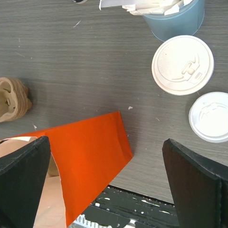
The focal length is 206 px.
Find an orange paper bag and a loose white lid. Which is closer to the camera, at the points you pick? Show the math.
Orange paper bag: pixel (87, 152), depth ~ 30.1 cm
Loose white lid: pixel (216, 117), depth ~ 37.7 cm
Compare the depths: 30.1 < 37.7
Closer to the camera: orange paper bag
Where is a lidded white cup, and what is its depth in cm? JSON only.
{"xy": [182, 64], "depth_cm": 30.3}
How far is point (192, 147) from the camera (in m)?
0.42
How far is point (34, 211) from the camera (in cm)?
11.8
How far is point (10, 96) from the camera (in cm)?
55.3
